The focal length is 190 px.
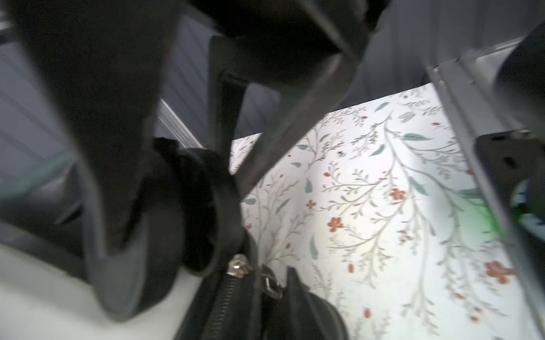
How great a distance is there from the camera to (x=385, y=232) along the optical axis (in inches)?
7.88

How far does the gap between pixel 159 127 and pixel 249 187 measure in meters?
0.727

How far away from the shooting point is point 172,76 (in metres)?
0.570

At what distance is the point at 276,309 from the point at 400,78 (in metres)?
0.469

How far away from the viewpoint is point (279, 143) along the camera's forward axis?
0.069 meters

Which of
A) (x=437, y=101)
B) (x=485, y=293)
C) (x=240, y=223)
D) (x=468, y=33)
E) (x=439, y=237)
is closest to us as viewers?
(x=240, y=223)

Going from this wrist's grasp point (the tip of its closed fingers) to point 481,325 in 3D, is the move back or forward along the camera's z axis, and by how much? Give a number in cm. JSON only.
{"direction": "forward", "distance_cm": 3.7}

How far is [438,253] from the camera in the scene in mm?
168

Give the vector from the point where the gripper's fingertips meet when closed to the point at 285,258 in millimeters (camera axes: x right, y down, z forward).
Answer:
(16, 50, 140)

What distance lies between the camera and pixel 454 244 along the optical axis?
0.167 meters

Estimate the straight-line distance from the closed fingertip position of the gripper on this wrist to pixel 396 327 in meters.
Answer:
0.131

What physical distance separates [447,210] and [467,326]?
0.091 metres

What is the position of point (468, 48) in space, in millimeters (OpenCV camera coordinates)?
(335, -197, 327)

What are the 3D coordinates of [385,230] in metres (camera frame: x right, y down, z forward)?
(0.119, 0.059, 0.201)

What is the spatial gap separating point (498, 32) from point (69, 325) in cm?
55.5

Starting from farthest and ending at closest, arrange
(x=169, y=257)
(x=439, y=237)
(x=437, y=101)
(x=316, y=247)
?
(x=437, y=101), (x=316, y=247), (x=439, y=237), (x=169, y=257)

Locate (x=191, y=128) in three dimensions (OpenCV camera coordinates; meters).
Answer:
(-0.303, -0.146, 0.714)

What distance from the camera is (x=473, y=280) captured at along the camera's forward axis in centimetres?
14.7

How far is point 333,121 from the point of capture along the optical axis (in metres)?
0.380

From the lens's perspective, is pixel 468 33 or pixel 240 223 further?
pixel 468 33

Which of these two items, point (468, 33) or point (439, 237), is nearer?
point (439, 237)

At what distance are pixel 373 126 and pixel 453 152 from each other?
0.115 m

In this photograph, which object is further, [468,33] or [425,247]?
[468,33]

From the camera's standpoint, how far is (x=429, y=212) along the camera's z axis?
0.631ft

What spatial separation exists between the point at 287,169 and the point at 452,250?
0.769 feet

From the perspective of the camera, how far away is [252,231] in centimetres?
28.8

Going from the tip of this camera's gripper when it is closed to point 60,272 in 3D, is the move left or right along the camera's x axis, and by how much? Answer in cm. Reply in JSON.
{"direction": "left", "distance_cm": 7.7}
